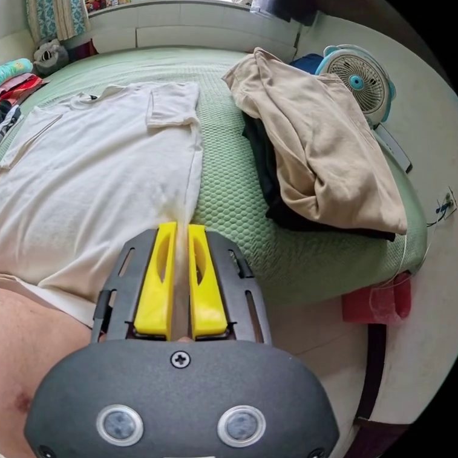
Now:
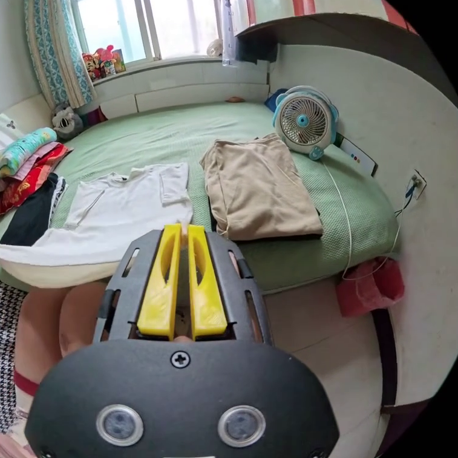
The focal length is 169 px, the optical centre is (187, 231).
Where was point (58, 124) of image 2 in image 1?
[39, 57]
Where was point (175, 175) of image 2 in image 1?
[176, 93]
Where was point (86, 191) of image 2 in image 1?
[38, 118]
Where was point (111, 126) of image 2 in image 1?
[100, 59]
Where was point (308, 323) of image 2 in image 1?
[309, 325]
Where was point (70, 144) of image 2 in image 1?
[48, 78]
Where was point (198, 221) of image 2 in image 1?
[215, 165]
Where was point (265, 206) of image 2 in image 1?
[366, 165]
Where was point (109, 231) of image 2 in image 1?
[45, 174]
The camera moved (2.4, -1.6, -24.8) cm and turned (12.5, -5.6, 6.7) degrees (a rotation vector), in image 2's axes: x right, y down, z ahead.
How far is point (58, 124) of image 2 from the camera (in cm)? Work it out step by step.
Match in image 1: (39, 57)
Lens distortion: too large to triangulate
Depth ~ 116.3 cm
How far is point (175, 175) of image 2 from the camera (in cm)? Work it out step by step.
Match in image 1: (176, 93)
Lens distortion: too large to triangulate
Depth ~ 60.4 cm
